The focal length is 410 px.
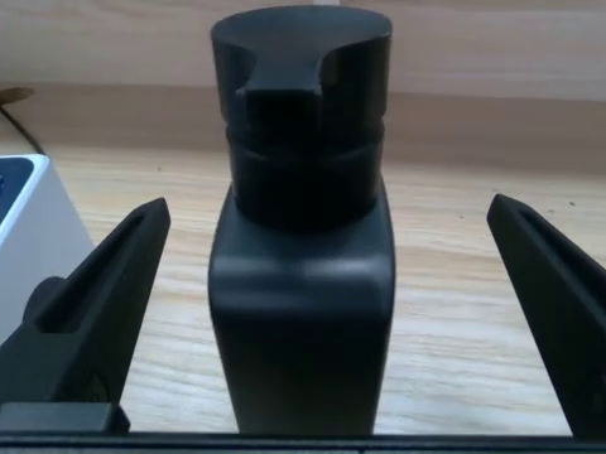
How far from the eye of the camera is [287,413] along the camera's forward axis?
0.091m

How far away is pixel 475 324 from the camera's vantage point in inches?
7.69

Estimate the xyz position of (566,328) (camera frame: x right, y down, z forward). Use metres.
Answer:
(0.055, 0.021, 0.087)

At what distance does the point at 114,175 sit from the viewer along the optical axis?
0.307 meters

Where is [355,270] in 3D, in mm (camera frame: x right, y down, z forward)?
(9, 8, 72)

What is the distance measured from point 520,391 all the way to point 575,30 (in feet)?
1.040

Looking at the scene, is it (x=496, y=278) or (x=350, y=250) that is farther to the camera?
(x=496, y=278)

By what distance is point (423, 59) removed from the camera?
0.378 meters

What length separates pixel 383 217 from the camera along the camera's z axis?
0.081 m

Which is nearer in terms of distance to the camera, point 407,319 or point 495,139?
point 407,319

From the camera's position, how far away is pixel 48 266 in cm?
17.3

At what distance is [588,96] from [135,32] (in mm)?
432

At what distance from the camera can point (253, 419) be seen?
0.095 metres

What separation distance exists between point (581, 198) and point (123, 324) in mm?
282

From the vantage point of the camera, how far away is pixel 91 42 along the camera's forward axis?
422mm

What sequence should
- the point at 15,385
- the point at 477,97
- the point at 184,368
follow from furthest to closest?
the point at 477,97 → the point at 184,368 → the point at 15,385

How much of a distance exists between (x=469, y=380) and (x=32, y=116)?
42.9cm

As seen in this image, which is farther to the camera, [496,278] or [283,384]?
[496,278]

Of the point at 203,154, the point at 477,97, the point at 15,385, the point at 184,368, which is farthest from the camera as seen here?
the point at 477,97

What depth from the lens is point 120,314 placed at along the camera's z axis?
0.089m

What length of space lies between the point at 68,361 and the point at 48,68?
48.8 cm

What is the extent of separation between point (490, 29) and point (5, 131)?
1.434ft

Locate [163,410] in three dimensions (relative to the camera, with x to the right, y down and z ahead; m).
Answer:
(-0.057, 0.075, 0.169)
